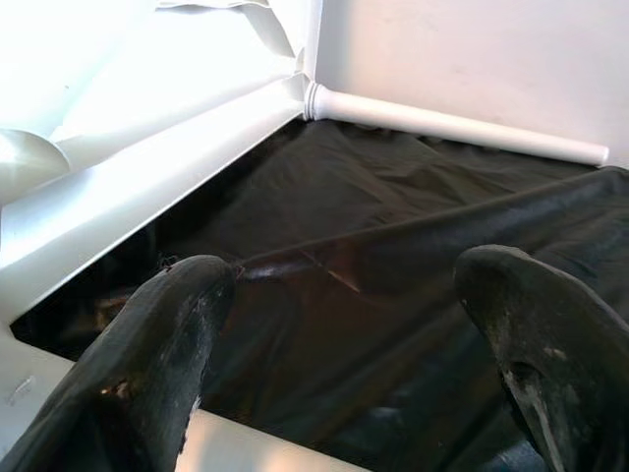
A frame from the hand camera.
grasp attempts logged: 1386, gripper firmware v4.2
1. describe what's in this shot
Two dark gripper fingers reach over a wrinkled black sheet, with a white tube, white sheet-like material and a pale wall around it.
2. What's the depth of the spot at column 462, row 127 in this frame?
49.4 centimeters.
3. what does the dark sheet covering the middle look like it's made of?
It looks like thin black plastic sheeting.
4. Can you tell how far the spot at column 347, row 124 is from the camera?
53.4 centimeters.
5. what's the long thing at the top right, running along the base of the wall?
It's a white tube or pipe.
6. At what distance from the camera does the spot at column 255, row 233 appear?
30.5 centimeters.
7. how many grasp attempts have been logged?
1386 grasp attempts
